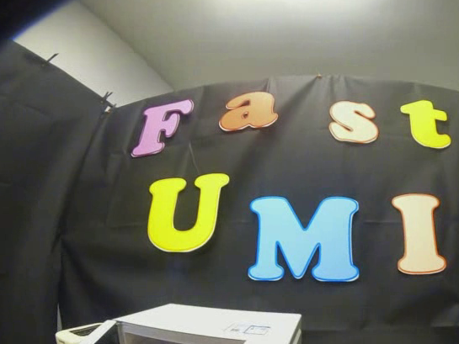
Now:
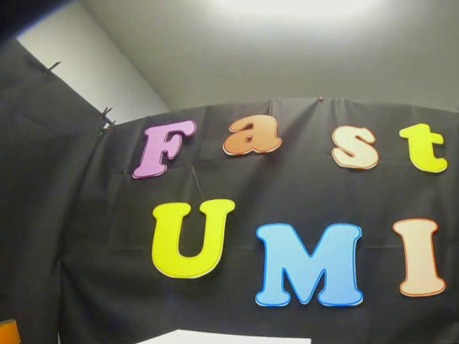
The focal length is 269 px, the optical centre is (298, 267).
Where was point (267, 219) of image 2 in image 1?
[262, 193]
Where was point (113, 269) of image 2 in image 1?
[110, 246]
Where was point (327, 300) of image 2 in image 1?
[321, 275]
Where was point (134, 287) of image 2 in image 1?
[129, 262]
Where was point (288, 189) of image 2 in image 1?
[284, 163]
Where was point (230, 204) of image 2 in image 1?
[225, 178]
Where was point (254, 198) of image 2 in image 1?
[249, 173]
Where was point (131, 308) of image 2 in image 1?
[126, 282]
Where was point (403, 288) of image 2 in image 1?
[401, 265]
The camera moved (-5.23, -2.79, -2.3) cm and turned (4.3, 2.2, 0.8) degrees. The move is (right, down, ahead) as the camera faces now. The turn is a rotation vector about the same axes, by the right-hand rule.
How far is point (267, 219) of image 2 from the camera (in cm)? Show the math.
Match in image 1: (262, 193)
Lens distortion: too large to triangulate
Depth ≈ 89.8 cm
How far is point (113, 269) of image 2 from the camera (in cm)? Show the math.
Match in image 1: (110, 246)
Lens distortion: too large to triangulate
Depth ≈ 86.8 cm
